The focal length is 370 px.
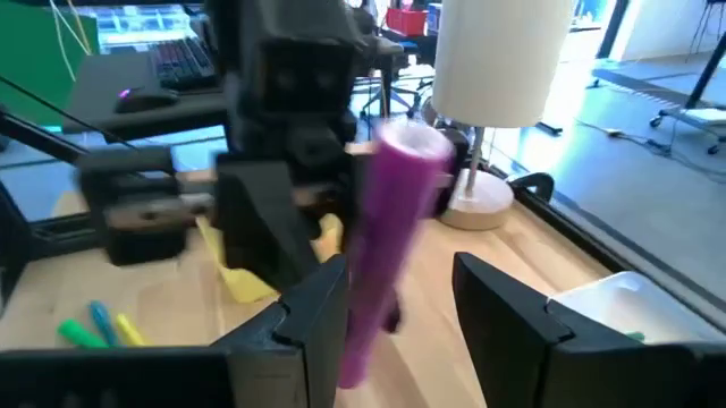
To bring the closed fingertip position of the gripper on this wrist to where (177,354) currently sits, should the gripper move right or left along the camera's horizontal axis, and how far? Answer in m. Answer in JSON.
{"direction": "left", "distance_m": 0.029}

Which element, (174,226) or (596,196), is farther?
(596,196)

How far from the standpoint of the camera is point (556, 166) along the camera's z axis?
2649 millimetres

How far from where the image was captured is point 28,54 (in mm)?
2440

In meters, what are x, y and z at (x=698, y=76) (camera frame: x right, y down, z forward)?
(3.534, -1.377, 3.914)

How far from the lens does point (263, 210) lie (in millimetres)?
146

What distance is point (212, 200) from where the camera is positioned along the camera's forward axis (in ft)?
0.50

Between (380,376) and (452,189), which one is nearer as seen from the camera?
(452,189)

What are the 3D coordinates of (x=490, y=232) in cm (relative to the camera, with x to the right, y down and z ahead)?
(18.3, 4.4, 55.9)

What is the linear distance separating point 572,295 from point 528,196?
270 millimetres

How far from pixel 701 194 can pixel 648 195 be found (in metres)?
0.36

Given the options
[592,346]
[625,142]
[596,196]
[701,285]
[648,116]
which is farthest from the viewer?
[648,116]

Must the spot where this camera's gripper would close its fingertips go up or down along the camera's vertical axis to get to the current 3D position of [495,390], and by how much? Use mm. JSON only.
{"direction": "down", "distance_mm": 22}

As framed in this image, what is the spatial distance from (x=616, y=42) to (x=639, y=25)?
0.852 feet

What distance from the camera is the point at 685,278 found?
68.58 inches

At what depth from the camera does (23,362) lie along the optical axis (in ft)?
0.11

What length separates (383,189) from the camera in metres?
0.10

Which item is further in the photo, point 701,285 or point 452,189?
point 701,285

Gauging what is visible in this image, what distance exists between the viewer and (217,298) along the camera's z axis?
1.460 feet

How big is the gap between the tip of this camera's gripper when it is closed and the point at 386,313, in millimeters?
27

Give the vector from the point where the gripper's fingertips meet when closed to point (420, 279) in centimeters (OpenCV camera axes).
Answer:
(5.4, 8.0, 37.0)

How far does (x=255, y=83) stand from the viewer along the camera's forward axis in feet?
0.55

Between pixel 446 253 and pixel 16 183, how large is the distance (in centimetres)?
271.8

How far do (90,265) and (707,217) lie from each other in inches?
113.68

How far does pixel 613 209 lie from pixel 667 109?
71.13 inches

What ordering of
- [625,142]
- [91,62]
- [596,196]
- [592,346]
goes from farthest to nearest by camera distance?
[625,142] → [596,196] → [91,62] → [592,346]

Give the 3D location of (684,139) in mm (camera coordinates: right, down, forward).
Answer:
(2592, -528, 2992)
